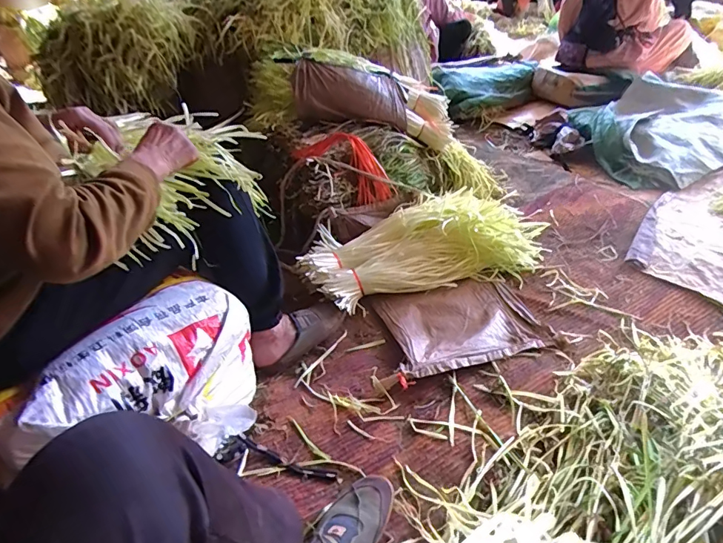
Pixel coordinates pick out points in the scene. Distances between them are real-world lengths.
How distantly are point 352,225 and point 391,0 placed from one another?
1.06 m

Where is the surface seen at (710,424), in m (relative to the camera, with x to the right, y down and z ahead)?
(0.511, 0.225, 0.595)

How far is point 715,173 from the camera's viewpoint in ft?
4.83

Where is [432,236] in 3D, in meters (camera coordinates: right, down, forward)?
(0.186, -0.091, 1.133)

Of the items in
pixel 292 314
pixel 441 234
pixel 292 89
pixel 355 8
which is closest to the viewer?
pixel 292 314

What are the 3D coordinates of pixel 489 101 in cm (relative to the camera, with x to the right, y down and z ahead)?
(65.2, -86.0, 218.1)

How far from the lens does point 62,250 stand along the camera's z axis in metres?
0.55

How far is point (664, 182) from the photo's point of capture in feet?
4.76

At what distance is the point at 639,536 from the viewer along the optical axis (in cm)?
51.1

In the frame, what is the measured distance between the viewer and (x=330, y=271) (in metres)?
1.11

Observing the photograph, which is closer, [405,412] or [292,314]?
[405,412]

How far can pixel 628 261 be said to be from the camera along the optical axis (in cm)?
111.7

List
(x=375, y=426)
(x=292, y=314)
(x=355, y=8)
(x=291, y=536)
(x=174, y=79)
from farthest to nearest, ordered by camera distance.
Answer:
1. (x=355, y=8)
2. (x=174, y=79)
3. (x=292, y=314)
4. (x=375, y=426)
5. (x=291, y=536)

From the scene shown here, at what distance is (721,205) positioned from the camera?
125.4 centimetres

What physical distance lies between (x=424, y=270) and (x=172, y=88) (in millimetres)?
1072

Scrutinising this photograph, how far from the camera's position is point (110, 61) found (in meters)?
1.38

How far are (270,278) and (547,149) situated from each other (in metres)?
1.44

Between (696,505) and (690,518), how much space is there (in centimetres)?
2.0

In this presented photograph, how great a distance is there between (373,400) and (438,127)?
2.991ft

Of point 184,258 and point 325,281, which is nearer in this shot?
point 184,258

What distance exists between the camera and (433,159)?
139.0 centimetres

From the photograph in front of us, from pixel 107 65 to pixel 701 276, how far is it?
176.2cm

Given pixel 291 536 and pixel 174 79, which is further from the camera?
pixel 174 79
